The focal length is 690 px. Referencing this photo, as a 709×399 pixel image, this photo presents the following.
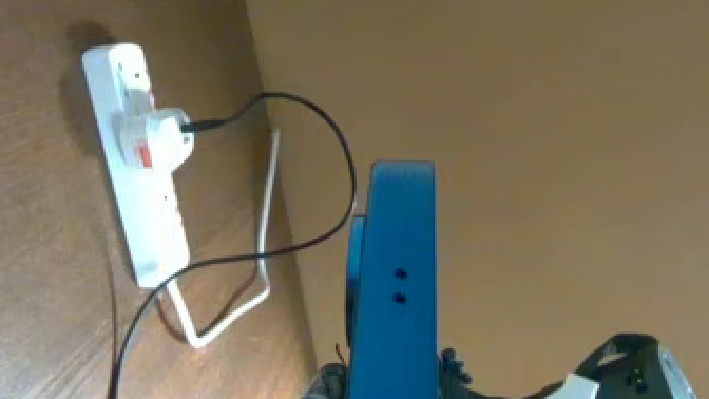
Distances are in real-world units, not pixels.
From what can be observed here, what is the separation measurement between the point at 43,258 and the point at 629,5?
68.1cm

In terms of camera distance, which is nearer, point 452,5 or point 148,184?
point 148,184

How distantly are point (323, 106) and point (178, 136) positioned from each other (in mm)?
390

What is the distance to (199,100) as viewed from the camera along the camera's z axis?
0.75 meters

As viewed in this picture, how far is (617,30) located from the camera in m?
0.81

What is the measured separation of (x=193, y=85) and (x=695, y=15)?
0.59m

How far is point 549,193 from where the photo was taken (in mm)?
894

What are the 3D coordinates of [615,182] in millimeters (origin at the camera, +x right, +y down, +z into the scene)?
(339, -22, 867)

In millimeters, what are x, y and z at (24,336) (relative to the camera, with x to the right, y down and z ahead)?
(-214, 89, 467)

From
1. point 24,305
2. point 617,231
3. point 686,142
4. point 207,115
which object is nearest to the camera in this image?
point 24,305

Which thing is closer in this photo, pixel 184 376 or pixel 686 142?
pixel 184 376

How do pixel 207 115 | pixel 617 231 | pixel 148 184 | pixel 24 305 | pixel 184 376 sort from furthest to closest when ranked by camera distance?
pixel 617 231 → pixel 207 115 → pixel 184 376 → pixel 148 184 → pixel 24 305

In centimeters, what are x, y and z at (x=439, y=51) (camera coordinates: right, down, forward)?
(11.1, -19.1, 87.1)

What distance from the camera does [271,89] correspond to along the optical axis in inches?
37.45

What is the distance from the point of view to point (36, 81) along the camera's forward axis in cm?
49.7

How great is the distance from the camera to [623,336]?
0.31m

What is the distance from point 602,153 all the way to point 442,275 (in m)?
0.28

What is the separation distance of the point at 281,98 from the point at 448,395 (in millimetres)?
881

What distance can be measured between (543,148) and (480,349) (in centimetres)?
31.3

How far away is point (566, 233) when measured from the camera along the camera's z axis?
2.973ft

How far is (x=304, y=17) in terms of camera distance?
0.91m

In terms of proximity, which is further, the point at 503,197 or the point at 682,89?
the point at 503,197

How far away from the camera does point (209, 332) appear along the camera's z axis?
727mm
